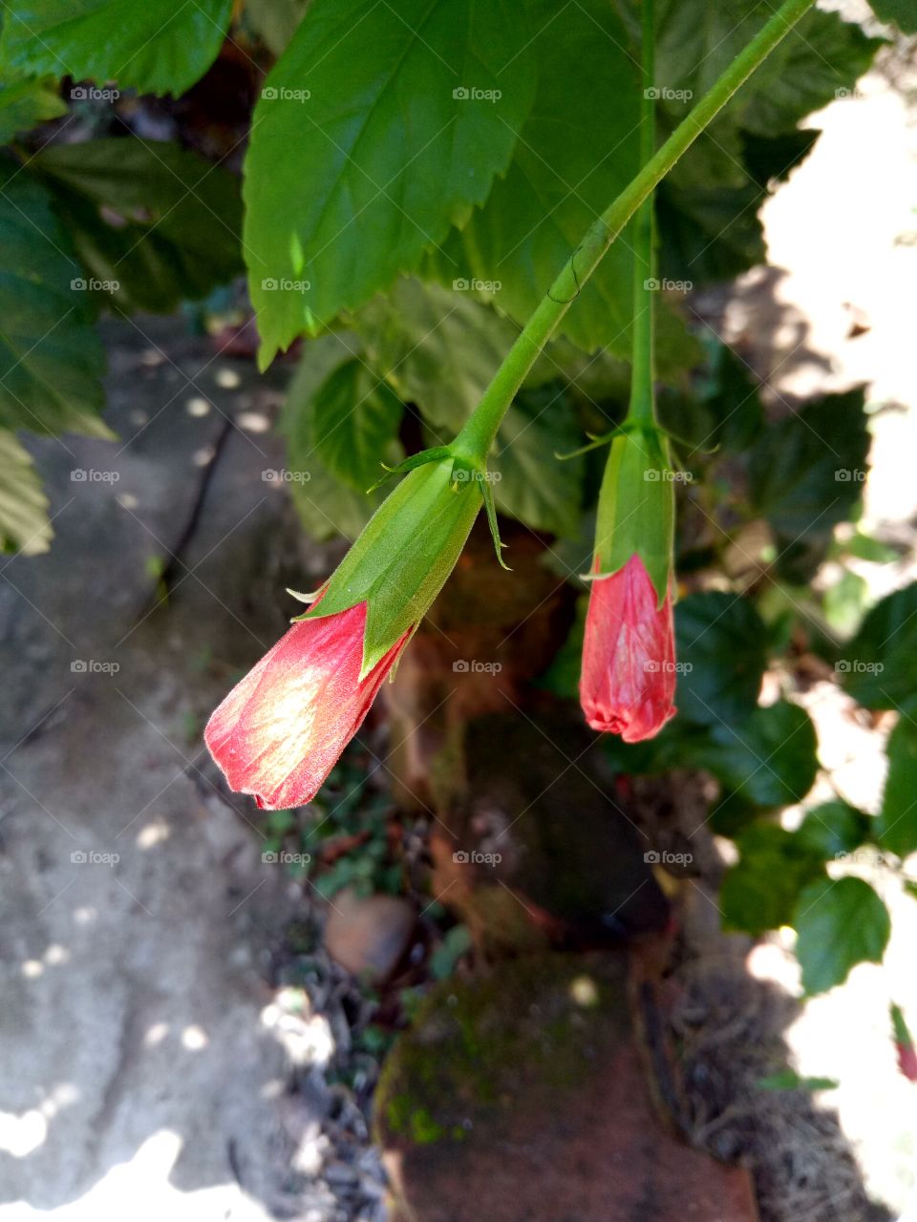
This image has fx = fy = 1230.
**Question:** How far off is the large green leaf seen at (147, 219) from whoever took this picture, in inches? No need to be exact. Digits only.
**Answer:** 11

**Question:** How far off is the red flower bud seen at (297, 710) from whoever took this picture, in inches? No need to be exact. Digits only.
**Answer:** 7

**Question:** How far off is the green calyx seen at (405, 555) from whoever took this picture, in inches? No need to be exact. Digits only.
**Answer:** 7

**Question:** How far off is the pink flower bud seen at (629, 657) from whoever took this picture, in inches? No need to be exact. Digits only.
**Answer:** 8

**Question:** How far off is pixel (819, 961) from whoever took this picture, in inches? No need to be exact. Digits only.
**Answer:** 11

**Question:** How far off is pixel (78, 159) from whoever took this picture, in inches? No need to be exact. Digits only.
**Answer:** 11

